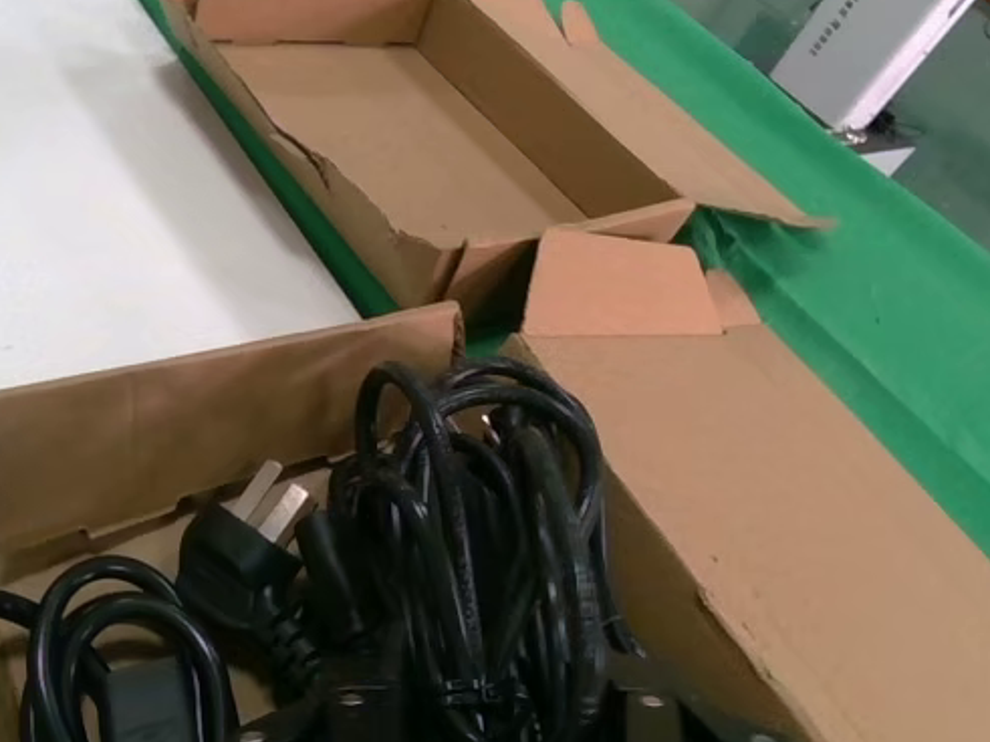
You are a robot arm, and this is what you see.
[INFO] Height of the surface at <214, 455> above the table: 1 inch
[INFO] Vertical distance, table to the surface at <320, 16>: 1 inch
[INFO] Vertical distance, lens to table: 10 inches
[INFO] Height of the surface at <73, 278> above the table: 0 inches
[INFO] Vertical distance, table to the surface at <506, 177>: 0 inches
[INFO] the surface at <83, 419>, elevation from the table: 2 inches
